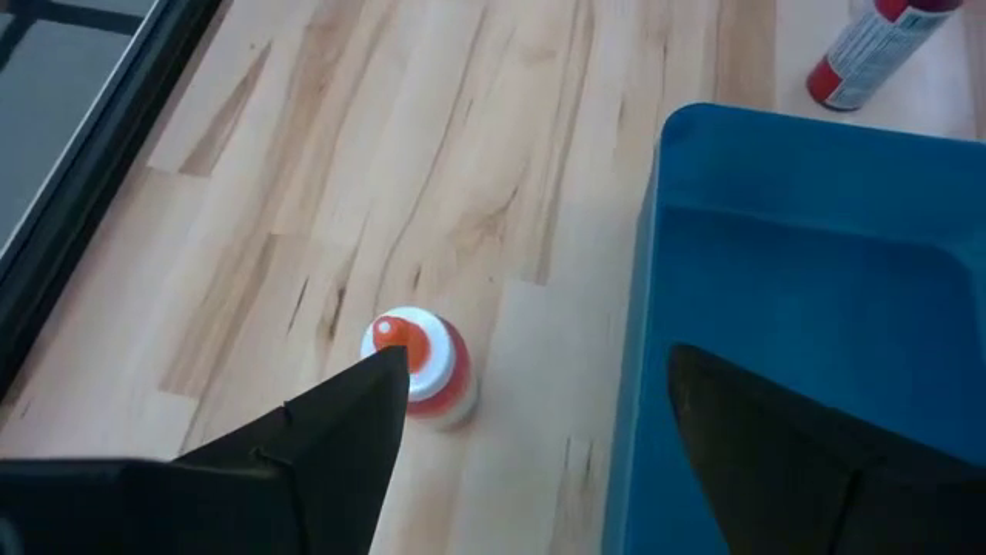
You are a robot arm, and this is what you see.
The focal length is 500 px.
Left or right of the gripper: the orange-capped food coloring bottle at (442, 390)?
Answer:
left
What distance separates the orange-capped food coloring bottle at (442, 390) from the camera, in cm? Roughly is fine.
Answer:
approx. 16 cm
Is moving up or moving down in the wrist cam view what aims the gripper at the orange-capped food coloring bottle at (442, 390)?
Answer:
down
